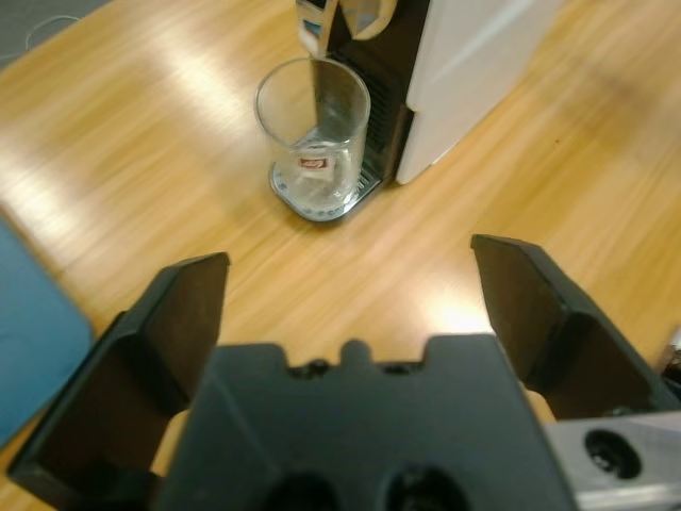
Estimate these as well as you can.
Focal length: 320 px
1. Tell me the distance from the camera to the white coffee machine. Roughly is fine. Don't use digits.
one hundred seventy-five millimetres
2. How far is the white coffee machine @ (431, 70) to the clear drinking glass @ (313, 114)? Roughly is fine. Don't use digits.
one hundred twenty-six millimetres
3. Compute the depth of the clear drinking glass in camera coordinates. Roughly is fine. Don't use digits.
two hundred seventy-two millimetres
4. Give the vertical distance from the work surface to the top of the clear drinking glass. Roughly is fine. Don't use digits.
one hundred six millimetres
